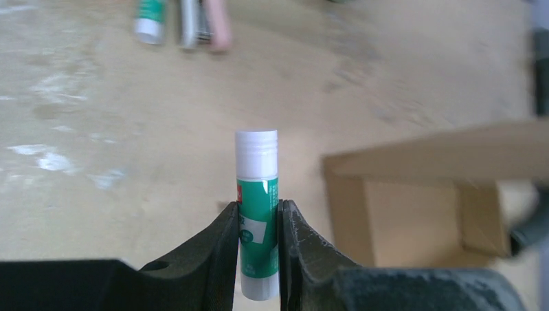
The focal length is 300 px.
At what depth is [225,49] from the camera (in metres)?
0.28

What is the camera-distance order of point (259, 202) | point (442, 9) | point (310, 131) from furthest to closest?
point (442, 9) > point (310, 131) > point (259, 202)

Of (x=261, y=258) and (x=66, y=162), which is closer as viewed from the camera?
(x=261, y=258)

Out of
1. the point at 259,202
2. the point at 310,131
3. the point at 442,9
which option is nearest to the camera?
the point at 259,202

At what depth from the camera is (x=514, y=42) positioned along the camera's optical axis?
59.8 cm

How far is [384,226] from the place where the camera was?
37.3 cm

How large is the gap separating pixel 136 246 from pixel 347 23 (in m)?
0.33

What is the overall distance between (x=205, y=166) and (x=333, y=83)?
7.08 inches

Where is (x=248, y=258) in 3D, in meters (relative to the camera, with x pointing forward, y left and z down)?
(0.133, 0.012, 0.046)

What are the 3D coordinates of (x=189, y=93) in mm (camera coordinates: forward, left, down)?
(261, 75, -54)

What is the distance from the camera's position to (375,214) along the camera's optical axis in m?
0.37

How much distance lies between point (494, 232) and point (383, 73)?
0.28 meters

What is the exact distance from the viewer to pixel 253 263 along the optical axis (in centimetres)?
13.3

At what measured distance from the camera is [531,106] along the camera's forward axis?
620mm

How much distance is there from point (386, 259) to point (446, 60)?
0.33m

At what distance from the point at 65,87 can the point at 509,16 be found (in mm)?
773

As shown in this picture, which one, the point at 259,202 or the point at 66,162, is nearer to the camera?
the point at 259,202

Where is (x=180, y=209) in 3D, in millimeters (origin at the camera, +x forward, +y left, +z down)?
(252, 80, 46)

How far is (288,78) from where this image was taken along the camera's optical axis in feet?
1.03

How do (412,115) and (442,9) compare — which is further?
(442,9)

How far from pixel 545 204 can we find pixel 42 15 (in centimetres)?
81.9

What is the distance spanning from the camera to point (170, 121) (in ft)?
0.83

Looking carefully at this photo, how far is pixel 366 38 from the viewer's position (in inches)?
14.87
